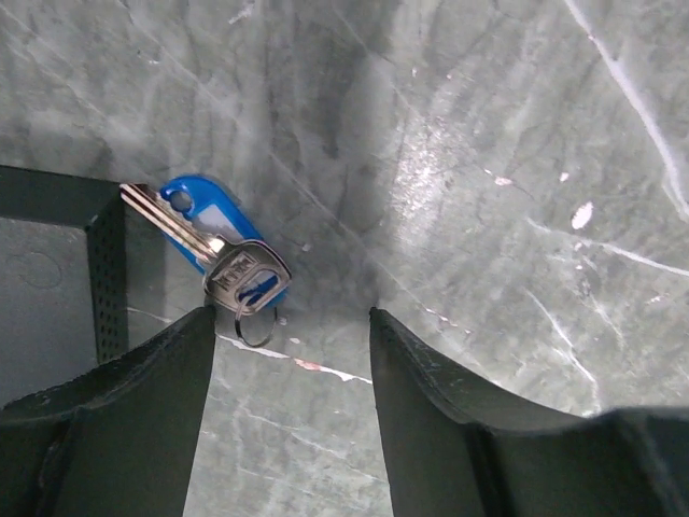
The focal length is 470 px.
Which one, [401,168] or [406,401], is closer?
[406,401]

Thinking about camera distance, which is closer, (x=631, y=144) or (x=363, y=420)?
(x=631, y=144)

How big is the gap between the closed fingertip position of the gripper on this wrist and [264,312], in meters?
0.009

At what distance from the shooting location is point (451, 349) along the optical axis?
0.17 metres

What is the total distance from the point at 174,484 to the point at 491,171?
4.46 inches

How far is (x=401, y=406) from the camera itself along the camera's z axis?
96 millimetres

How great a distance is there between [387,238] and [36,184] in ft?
0.31

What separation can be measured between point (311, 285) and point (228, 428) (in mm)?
74

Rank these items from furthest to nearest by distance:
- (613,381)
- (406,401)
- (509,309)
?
(613,381) → (509,309) → (406,401)

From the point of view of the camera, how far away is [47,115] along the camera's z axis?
0.11 m

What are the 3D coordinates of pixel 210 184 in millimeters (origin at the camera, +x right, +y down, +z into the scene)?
(-37, -20, 124)

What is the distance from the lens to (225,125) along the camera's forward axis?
11.8cm

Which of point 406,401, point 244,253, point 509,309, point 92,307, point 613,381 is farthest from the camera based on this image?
point 613,381

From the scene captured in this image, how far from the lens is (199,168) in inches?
4.84

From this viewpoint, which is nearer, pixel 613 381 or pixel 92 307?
pixel 92 307

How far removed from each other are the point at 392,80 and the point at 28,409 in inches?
4.05

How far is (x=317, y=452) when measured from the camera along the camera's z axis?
0.622 ft

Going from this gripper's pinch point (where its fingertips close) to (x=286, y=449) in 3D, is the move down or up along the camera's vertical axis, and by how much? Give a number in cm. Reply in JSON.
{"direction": "down", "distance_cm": 5.9}

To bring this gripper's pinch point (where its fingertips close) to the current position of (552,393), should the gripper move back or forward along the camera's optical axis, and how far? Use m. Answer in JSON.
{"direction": "forward", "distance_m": 0.034}

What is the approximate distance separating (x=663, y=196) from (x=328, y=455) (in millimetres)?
149

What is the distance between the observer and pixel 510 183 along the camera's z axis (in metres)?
0.13

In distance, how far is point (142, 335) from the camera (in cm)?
15.0

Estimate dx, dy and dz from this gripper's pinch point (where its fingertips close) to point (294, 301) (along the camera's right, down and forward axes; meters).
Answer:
(0.001, -0.005, 0.000)

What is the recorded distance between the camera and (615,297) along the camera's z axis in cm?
16.0

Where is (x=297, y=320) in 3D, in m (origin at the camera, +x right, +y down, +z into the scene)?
(-0.016, 0.020, 0.153)

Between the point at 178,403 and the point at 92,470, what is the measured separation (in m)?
0.04

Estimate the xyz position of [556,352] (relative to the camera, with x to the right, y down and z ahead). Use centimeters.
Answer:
(7.5, 3.4, 17.1)
